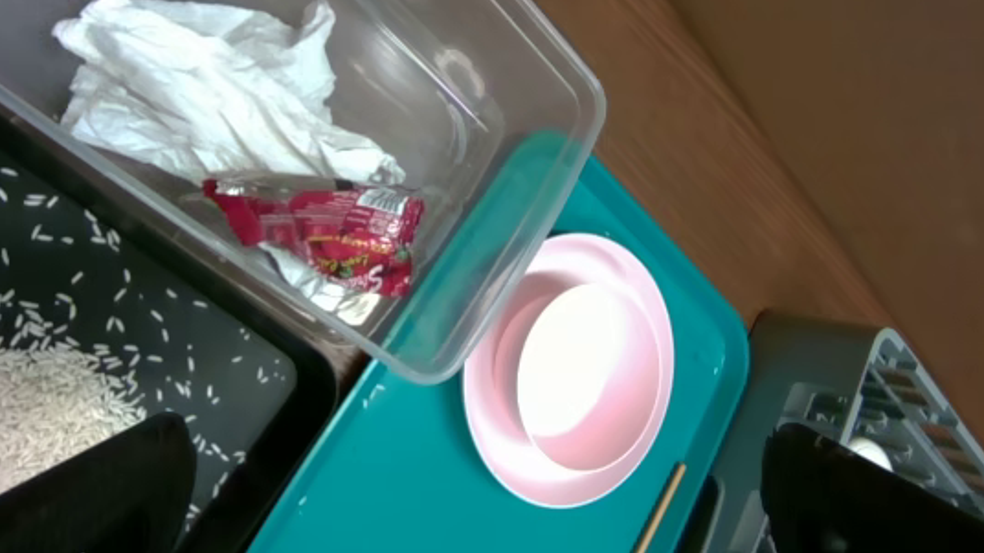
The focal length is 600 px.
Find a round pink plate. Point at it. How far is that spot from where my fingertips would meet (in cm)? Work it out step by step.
Where the fingertips would meet: at (476, 446), depth ≈ 9.5 cm
Round pink plate: at (579, 259), depth ≈ 42.5 cm
Forward = object depth - fingertip depth = 42.5 - 9.5 = 33.0 cm
Right of the fingertips ≈ 6.9 cm
Down from the fingertips ≈ -1.6 cm
Straight-line distance = √(forward² + right² + down²) = √(33.0² + 6.9² + (-1.6)²) = 33.8 cm
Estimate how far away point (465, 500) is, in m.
0.385
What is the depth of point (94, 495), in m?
0.071
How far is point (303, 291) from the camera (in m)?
0.314
